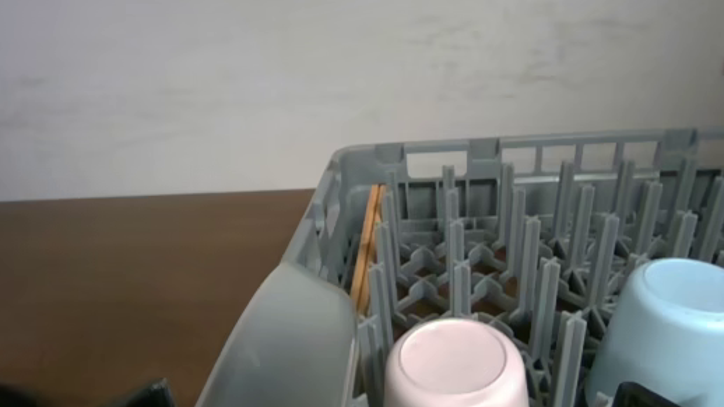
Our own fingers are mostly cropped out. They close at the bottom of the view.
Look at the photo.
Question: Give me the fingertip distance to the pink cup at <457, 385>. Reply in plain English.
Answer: Measured at the fingertips, my distance to the pink cup at <457, 385> is 90 millimeters.

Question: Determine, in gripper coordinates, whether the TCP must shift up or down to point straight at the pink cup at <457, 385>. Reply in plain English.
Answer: To aim directly at the pink cup at <457, 385>, the end effector must shift, in its own frame, down.

